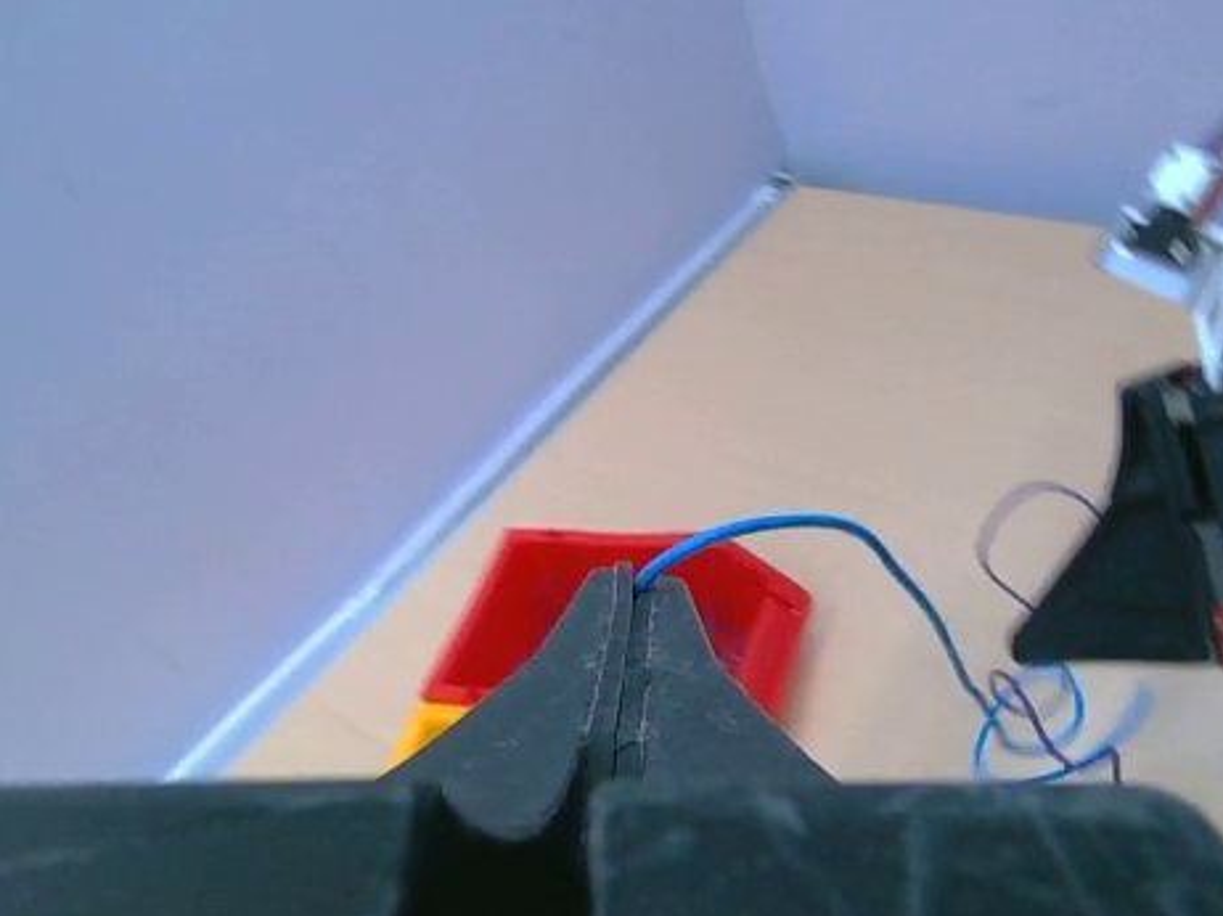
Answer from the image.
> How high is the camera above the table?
about 48.4 cm
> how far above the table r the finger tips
about 37.5 cm
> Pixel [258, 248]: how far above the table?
about 23.8 cm
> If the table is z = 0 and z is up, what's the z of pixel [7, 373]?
about 26.5 cm
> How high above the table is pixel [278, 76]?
about 31.1 cm
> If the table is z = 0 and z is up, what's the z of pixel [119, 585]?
about 12.8 cm
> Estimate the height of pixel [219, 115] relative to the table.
about 31.1 cm
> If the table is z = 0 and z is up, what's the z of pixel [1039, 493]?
about 0.0 cm
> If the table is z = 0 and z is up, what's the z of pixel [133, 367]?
about 22.7 cm
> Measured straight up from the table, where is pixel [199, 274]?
about 24.6 cm
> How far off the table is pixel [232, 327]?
about 20.9 cm
